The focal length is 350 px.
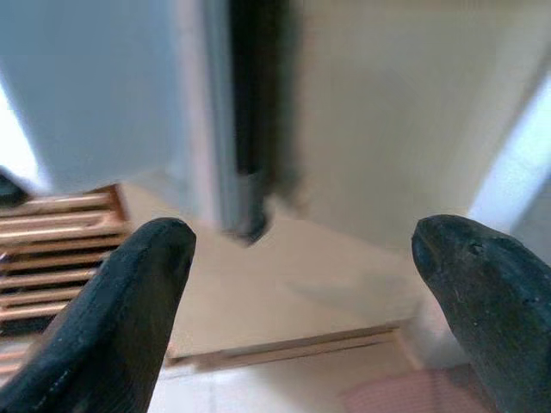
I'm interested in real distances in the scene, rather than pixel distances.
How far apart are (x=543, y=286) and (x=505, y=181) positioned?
0.50 m

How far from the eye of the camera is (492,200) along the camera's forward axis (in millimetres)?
501

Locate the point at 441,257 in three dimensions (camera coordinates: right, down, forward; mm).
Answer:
(41, 14, 86)

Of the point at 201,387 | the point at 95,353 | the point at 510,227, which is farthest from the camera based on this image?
the point at 201,387

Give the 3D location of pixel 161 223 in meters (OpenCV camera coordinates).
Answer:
(-0.029, 0.005, 0.087)

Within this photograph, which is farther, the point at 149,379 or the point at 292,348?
the point at 292,348

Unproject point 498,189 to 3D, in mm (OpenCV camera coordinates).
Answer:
(315, -17, 491)

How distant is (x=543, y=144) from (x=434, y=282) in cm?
44.7

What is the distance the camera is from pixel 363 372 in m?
0.81

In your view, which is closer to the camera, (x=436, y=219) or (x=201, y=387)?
(x=436, y=219)

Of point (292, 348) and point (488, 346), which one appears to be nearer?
point (488, 346)

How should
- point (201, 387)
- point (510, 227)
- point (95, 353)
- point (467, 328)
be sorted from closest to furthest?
point (95, 353) → point (467, 328) → point (510, 227) → point (201, 387)

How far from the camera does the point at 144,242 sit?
77mm

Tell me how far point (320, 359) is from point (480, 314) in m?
0.84

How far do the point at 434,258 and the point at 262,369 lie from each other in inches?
31.83

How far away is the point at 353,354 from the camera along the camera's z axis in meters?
0.83

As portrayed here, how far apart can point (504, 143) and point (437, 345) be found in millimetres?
477

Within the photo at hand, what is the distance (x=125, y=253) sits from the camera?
73mm

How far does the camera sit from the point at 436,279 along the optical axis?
9.1 centimetres

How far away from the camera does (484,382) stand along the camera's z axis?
74 mm

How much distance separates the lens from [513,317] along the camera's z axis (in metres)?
0.06

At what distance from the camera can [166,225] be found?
87mm

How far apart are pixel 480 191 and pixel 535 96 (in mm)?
148
